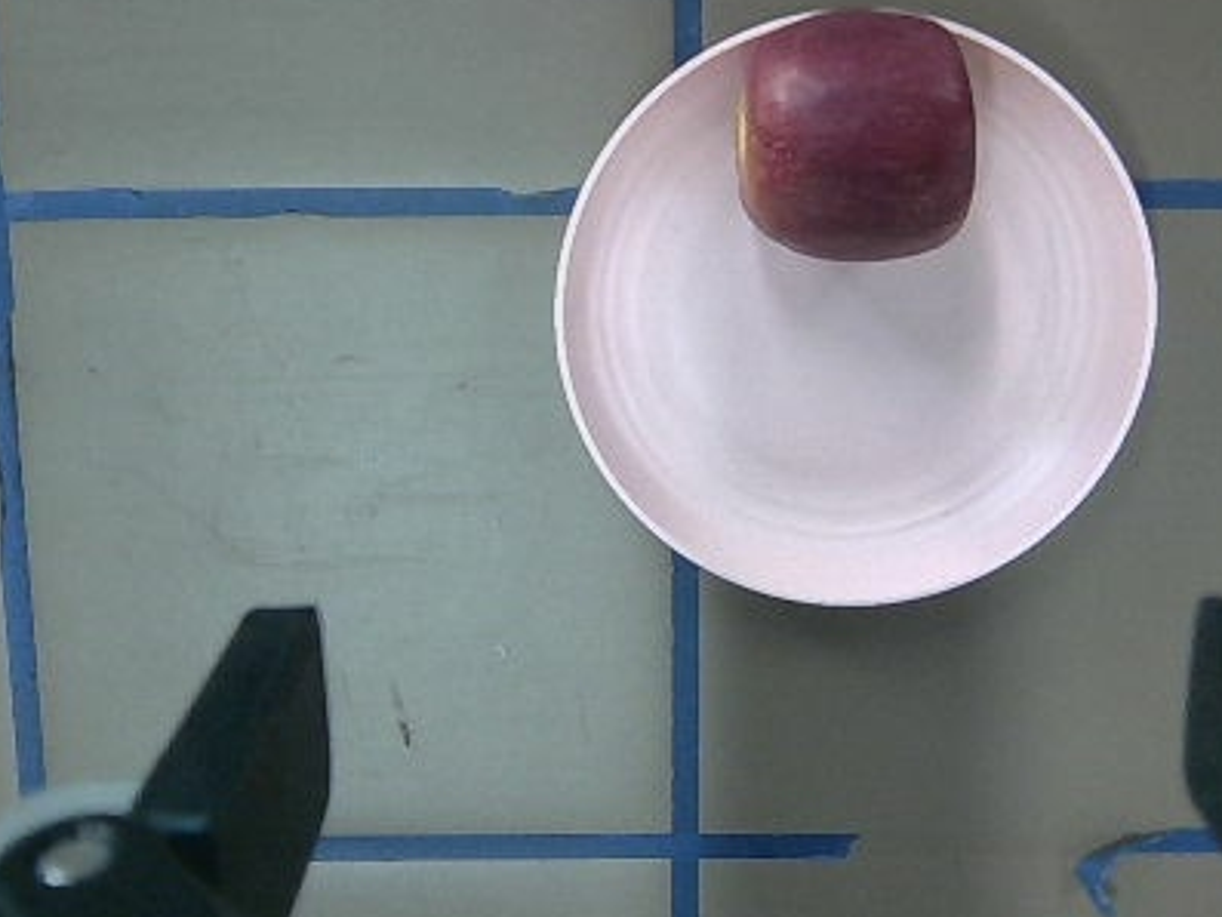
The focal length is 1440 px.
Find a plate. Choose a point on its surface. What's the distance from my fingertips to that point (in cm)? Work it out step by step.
Where the fingertips would meet: pixel (753, 642), depth ≈ 15.9 cm
Plate: pixel (857, 407), depth ≈ 49.9 cm
Ahead = object depth - fingertip depth = 49.9 - 15.9 = 34.0 cm
Right of the fingertips ≈ 6.0 cm
Down from the fingertips ≈ 0.1 cm
Distance = √(ahead² + right² + down²) = √(34.0² + 6.0² + 0.1²) = 34.5 cm
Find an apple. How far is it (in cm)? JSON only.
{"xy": [863, 133], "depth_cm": 41.2}
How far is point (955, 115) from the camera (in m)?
0.414
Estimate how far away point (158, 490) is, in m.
0.510
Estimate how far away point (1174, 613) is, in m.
0.516
